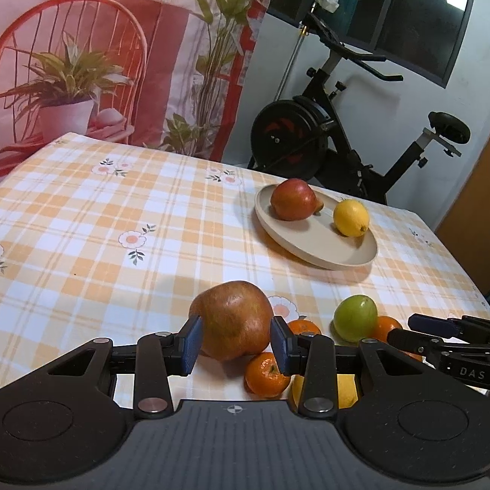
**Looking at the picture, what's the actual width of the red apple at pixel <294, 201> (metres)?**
Around 0.062 meters across.

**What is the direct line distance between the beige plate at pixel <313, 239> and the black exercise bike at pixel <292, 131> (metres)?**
Close to 1.152 meters.

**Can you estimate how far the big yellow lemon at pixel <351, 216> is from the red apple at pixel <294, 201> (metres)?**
Somewhere around 0.095 meters.

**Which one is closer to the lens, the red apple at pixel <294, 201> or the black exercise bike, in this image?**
The red apple, it seems.

